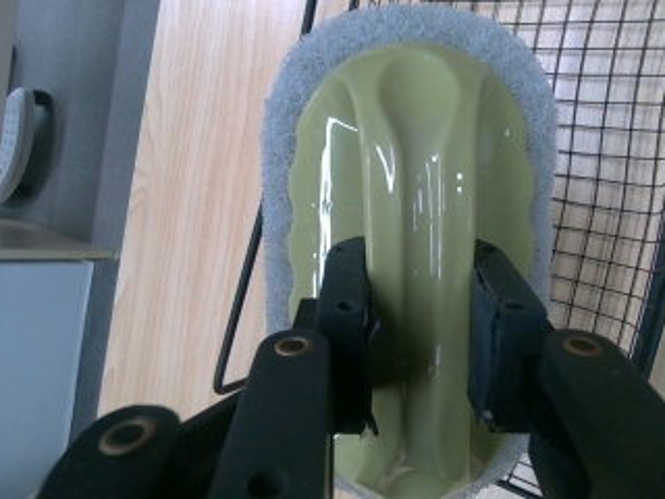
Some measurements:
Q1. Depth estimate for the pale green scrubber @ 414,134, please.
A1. 86 millimeters

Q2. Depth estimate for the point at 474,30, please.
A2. 104 millimeters

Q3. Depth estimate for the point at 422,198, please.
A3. 85 millimeters

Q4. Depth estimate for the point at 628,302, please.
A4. 205 millimeters

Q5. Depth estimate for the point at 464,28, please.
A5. 104 millimeters

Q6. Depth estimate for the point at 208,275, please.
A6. 364 millimeters

